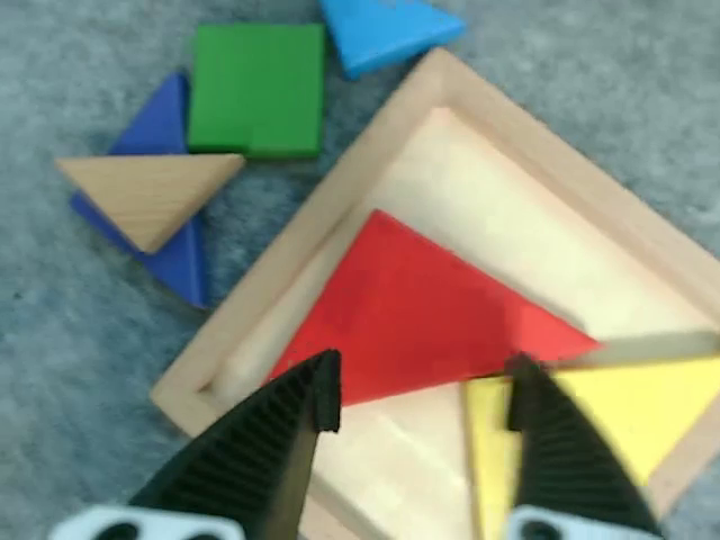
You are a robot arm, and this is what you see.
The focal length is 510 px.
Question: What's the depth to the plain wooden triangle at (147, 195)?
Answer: roughly 5.1 in

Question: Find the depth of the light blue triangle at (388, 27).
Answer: roughly 5.4 in

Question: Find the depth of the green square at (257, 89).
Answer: roughly 5.4 in

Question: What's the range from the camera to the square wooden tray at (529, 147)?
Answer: roughly 5.2 in

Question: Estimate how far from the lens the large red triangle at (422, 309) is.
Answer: roughly 5.2 in

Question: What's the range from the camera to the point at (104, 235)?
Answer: roughly 5.4 in

